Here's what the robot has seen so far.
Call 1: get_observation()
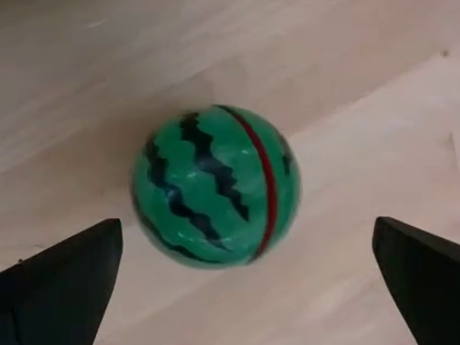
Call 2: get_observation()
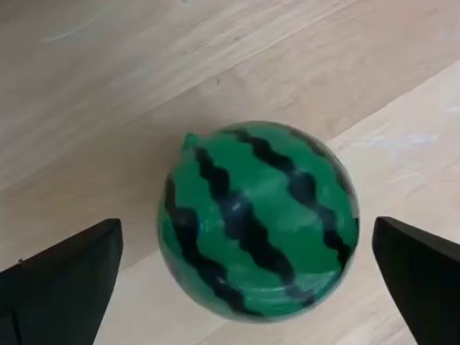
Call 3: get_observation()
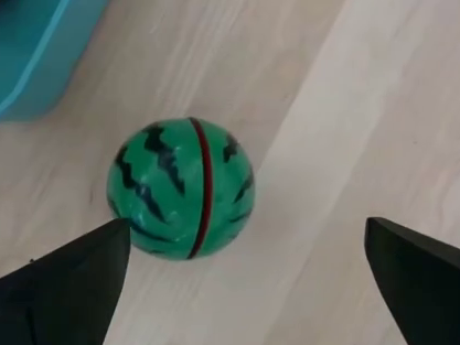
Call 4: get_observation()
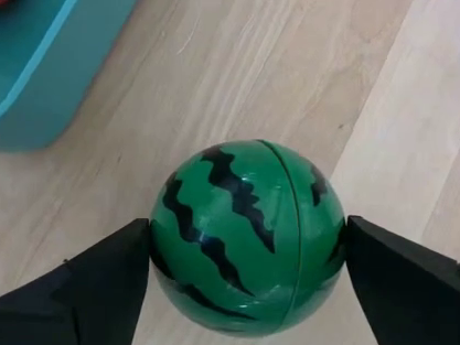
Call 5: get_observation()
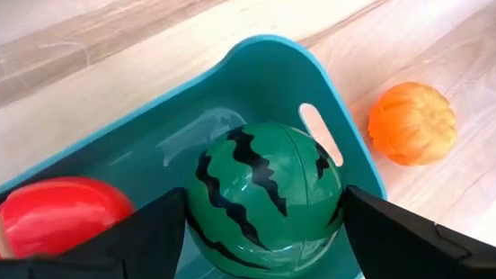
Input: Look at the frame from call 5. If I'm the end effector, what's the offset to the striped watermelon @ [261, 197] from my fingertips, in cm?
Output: left 0.3 / up 1.1 / back 1.9
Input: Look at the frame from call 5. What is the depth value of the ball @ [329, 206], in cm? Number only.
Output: 9.3
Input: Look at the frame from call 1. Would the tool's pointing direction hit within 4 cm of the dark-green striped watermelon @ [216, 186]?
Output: Yep.
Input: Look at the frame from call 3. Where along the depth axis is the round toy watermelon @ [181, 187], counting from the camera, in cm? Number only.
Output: 12.7
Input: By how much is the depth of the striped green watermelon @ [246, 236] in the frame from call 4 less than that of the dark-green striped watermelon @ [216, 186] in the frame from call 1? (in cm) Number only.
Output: 2.1
